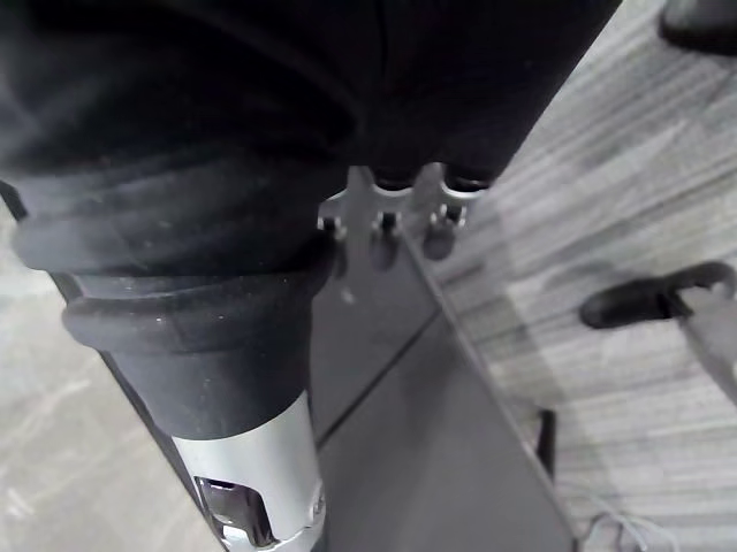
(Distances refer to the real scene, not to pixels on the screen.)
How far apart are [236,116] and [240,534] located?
3.08 inches

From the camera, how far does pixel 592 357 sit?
22.79 inches

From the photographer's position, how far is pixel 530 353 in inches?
24.72

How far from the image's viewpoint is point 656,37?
0.401 m

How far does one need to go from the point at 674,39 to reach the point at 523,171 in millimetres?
215

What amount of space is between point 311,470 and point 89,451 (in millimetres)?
137

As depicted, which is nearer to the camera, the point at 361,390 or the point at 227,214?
the point at 227,214

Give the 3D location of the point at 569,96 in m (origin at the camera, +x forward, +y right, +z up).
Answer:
(0.465, 0.286, 0.262)

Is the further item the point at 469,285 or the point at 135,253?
the point at 469,285

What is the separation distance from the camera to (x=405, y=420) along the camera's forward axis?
0.311 m

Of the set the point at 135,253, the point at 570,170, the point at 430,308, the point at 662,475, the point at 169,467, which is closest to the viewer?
the point at 135,253

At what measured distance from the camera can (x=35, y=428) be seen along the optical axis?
0.474ft

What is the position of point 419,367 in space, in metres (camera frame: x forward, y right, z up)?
(0.357, 0.064, -0.081)

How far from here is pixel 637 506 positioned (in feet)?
2.082

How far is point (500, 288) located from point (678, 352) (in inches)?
10.61

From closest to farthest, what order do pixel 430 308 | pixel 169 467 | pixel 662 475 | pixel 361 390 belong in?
pixel 169 467 < pixel 361 390 < pixel 430 308 < pixel 662 475

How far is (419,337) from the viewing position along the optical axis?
37.7 cm

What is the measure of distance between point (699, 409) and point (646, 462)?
0.139 meters

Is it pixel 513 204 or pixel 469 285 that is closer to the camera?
pixel 513 204

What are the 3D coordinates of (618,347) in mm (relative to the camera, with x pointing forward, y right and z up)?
(553, 420, -94)

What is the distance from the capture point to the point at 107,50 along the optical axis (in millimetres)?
32

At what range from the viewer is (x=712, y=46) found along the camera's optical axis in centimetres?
37.7

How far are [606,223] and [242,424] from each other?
1.937 ft
